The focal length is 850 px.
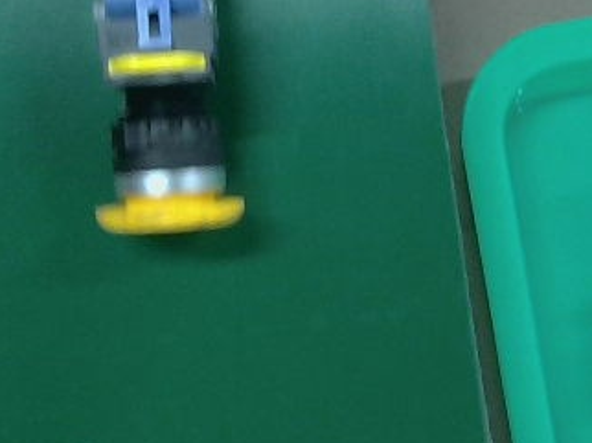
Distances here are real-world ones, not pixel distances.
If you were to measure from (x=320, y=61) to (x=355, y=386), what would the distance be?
9.2cm

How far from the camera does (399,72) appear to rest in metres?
0.237

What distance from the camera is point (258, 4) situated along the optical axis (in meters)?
0.234

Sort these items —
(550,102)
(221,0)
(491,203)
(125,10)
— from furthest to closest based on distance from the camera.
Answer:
(550,102), (491,203), (221,0), (125,10)

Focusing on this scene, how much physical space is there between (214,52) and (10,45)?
0.060m

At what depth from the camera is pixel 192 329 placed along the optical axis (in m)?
0.240

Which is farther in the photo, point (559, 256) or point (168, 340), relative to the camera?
point (559, 256)

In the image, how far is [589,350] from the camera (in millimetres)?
316

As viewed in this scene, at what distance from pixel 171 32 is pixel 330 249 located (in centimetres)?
7.5

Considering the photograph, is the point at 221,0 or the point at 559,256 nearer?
the point at 221,0

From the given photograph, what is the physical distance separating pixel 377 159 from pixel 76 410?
109 mm

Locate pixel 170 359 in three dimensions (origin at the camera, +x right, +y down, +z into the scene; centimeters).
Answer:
(-3.5, 3.8, 24.0)

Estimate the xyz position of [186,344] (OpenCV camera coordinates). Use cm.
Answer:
(-3.0, 3.4, 24.0)

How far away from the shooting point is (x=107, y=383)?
0.785ft

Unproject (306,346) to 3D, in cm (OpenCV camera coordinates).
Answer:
(0.3, 3.5, 24.1)

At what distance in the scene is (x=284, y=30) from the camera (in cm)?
23.5

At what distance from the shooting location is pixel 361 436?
0.244 metres

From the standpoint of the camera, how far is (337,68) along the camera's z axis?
0.774 feet

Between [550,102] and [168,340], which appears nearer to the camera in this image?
[168,340]

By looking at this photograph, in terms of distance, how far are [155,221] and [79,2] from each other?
0.068m

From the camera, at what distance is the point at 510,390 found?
0.947ft

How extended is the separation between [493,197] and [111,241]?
0.415ft

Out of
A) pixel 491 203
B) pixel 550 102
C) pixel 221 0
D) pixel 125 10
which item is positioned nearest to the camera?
pixel 125 10
